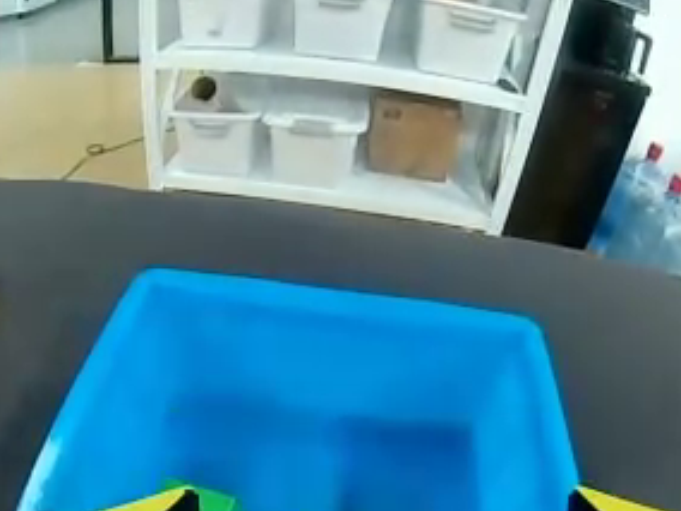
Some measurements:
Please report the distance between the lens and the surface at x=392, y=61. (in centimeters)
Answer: Approximately 135.1 cm.
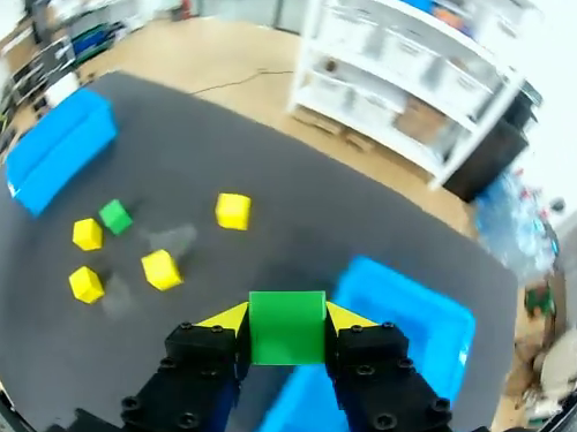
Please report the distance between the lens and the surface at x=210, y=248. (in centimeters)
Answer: Approximately 28.4 cm.
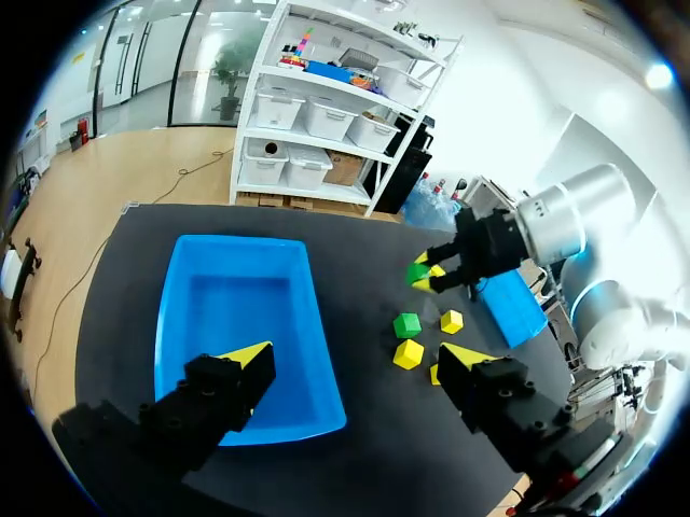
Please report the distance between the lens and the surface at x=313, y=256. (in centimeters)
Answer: Approximately 38.4 cm.
